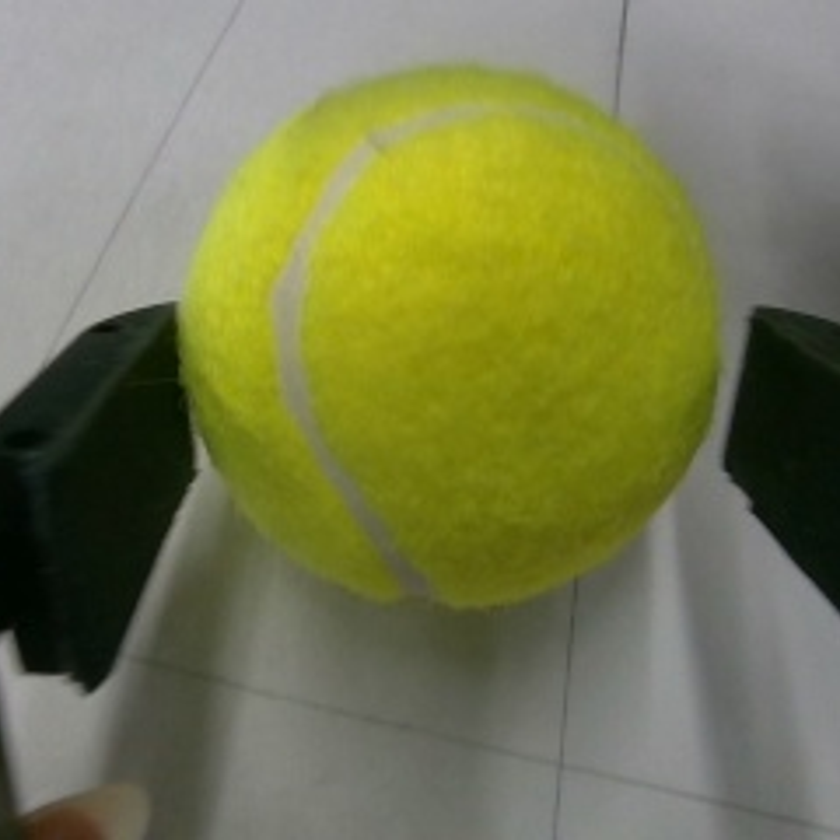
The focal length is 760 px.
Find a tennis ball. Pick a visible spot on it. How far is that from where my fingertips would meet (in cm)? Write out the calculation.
Where the fingertips would meet: at (446, 387), depth ≈ 10.8 cm
Tennis ball: at (453, 295), depth ≈ 7.0 cm
Ahead = object depth - fingertip depth = 7.0 - 10.8 = -3.8 cm
Right of the fingertips ≈ -0.1 cm
Down from the fingertips ≈ -0.7 cm
Total distance = √(ahead² + right² + down²) = √((-3.8)² + (-0.1)² + (-0.7)²) = 3.9 cm
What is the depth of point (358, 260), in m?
0.070
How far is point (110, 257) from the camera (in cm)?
13.7
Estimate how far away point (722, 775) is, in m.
0.113
